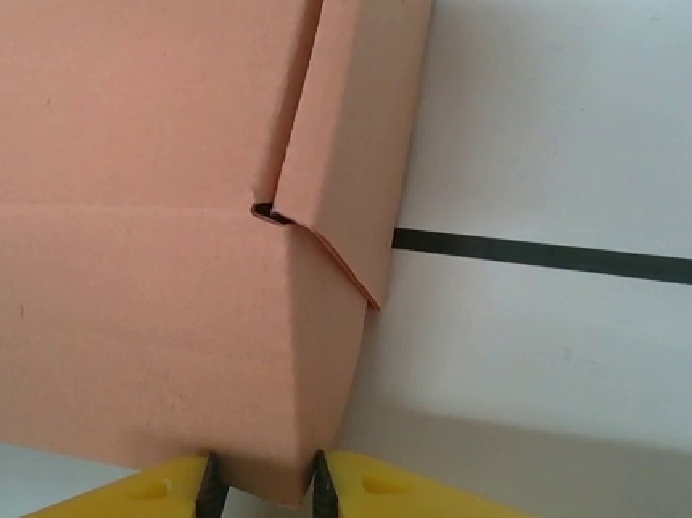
Side offset from my fingertips to the salmon paper box at pixel (105, 95) in cm? Answer in a sentence.
Answer: The TCP must translate sideways to align with the salmon paper box at pixel (105, 95), by 2.5 cm left.
How far forward of the tool tip is the salmon paper box at pixel (105, 95), along the tool axis in cm? Answer in a sentence.
Answer: The axial distance from the jaws to the salmon paper box at pixel (105, 95) is 3.1 cm.
Say whether I should move up or down, in my camera's view, to point at the salmon paper box at pixel (105, 95). Answer in a sentence.
Answer: In the wrist camera image, pointing straight at the salmon paper box at pixel (105, 95) requires the gripper to move up.
